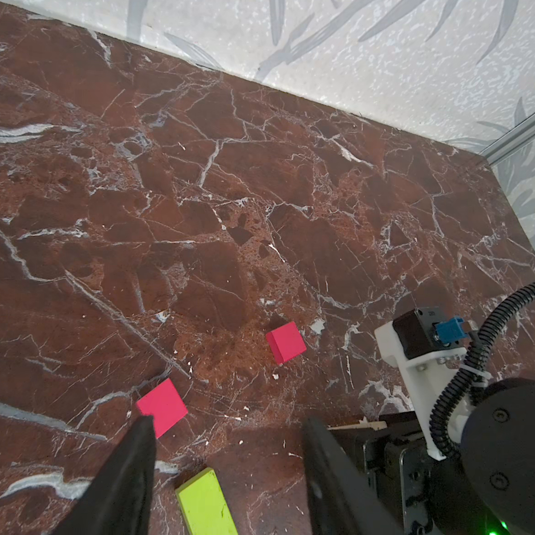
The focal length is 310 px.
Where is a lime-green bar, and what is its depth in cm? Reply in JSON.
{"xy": [202, 503], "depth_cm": 22.6}
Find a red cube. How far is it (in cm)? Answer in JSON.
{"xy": [284, 339], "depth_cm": 30.7}
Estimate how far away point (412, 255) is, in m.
0.462
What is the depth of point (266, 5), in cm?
43.5
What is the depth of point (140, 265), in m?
0.299
